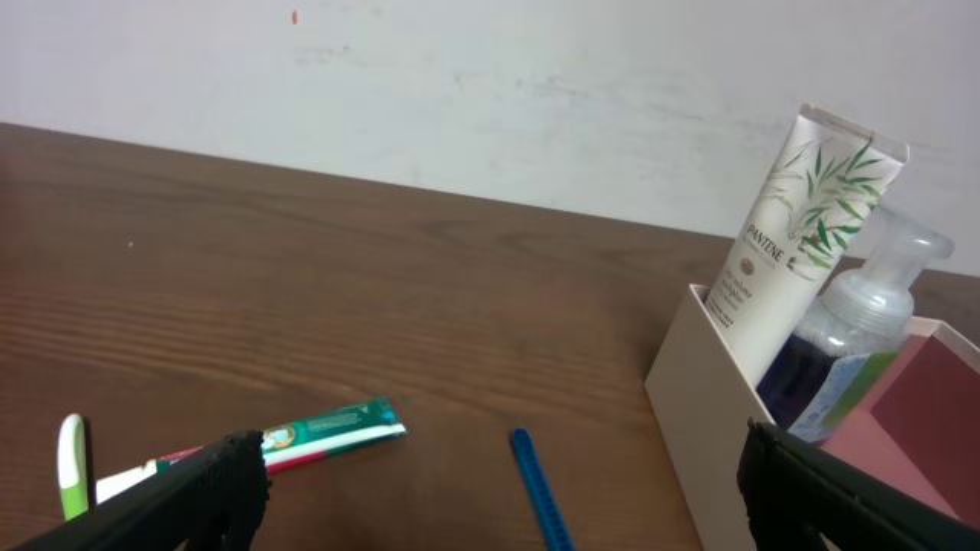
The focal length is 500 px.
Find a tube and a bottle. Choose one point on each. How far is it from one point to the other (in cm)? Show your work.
Tube: pixel (838, 163), depth ≈ 23.5 cm
Bottle: pixel (842, 346), depth ≈ 27.9 cm
Gap across the image ≈ 9.9 cm
Depth gap = 27.9 − 23.5 = 4.4 cm
Straight-line distance = √(gap across the image² + depth gap²) = √(9.9² + 4.4²) = 10.8 cm
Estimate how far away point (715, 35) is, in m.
0.52
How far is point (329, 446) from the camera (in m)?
0.27
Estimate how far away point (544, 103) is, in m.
0.55
